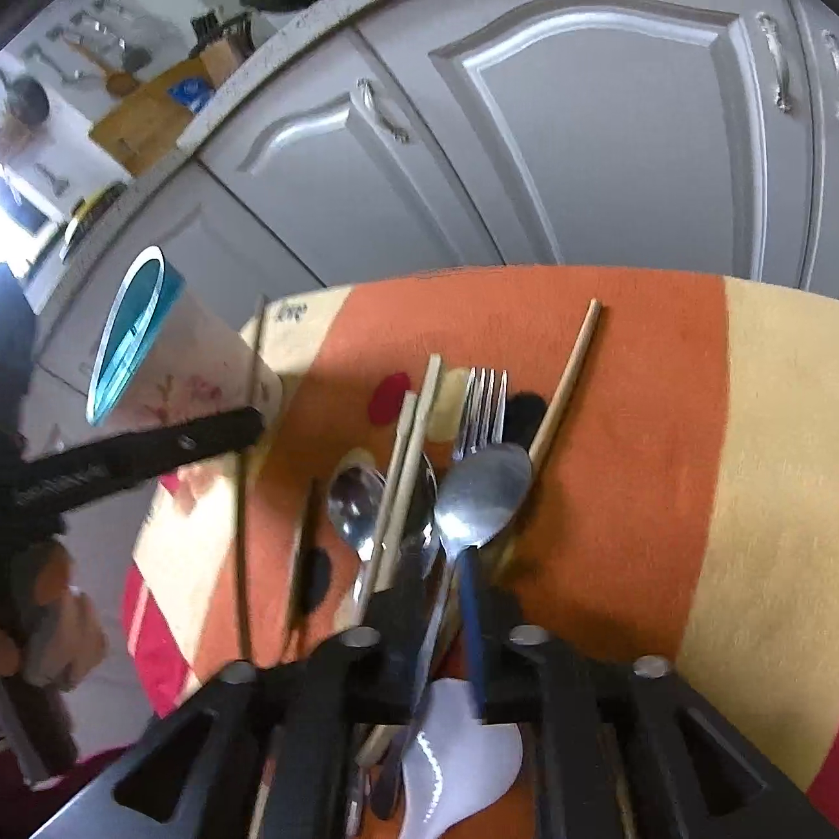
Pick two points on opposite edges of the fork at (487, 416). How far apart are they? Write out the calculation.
Real span ≈ 2.1 cm
Edges: (461, 412), (504, 420)
Span in the image = √((504 − 461)² + (420 − 412)²) = 44 px
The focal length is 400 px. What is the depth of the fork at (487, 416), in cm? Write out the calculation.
Depth = focal length × real span / span in the image = 400 × 2.1 / 44 = 19.1 cm
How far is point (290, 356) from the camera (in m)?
0.302
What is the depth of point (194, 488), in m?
0.298
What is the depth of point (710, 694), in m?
0.092
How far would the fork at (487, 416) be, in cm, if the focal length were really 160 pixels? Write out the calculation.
Depth = focal length × real span / span in the image = 160 × 2.1 / 44 = 7.6 cm
